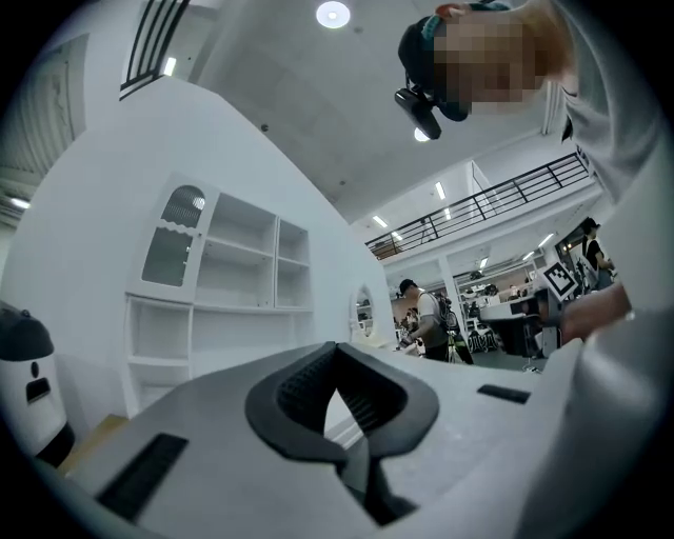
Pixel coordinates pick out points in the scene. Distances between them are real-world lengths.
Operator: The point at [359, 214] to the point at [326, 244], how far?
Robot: Roughly 3.94 m.
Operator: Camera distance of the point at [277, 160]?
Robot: Roughly 1.57 m.
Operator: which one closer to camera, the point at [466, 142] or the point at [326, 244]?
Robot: The point at [326, 244].
